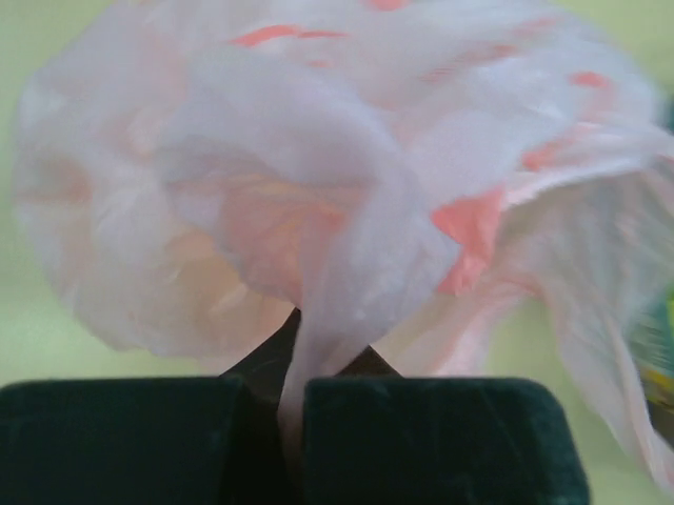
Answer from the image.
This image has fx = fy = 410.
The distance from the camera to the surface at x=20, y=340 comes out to 24.9 cm.
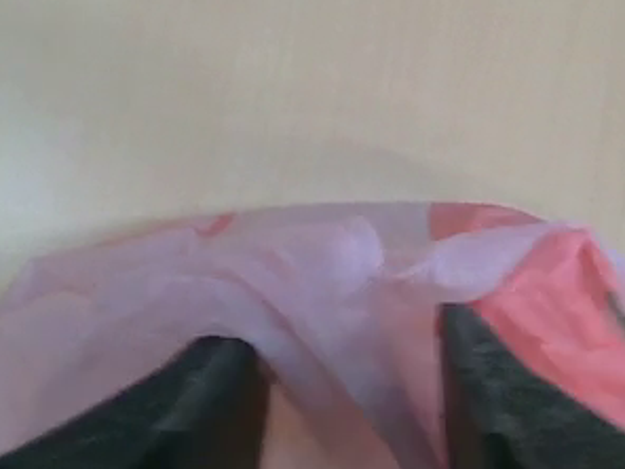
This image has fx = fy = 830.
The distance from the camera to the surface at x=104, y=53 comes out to 31.1 cm.
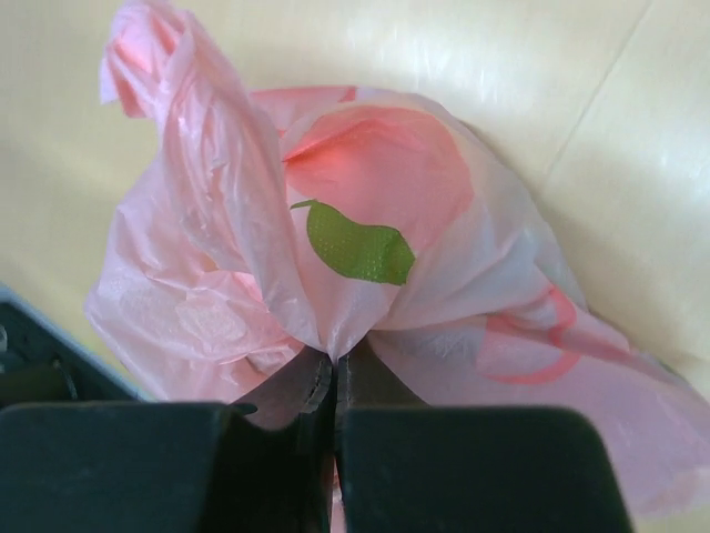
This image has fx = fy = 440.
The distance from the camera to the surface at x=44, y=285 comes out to 37.3 cm.
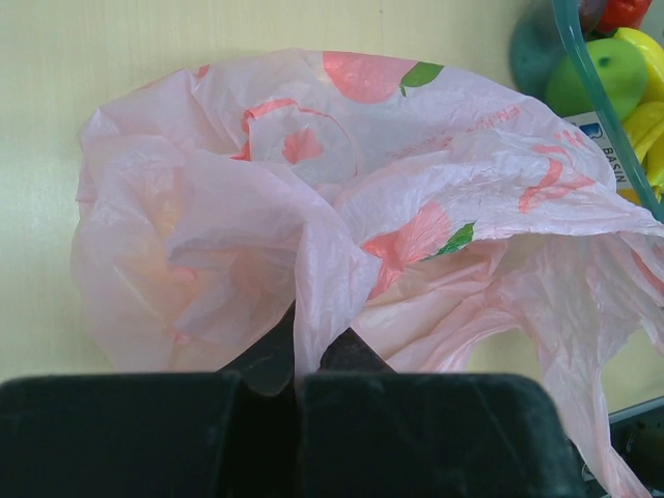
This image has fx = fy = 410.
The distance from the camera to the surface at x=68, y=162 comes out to 23.9 cm.
